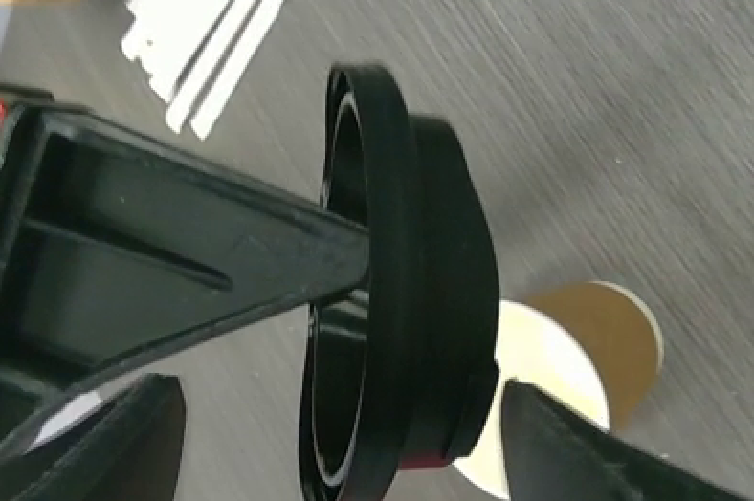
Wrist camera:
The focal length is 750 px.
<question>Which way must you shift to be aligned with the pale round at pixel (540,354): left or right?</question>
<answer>Right.</answer>
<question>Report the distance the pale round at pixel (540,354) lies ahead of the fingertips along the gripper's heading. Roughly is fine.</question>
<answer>0.09 metres.</answer>
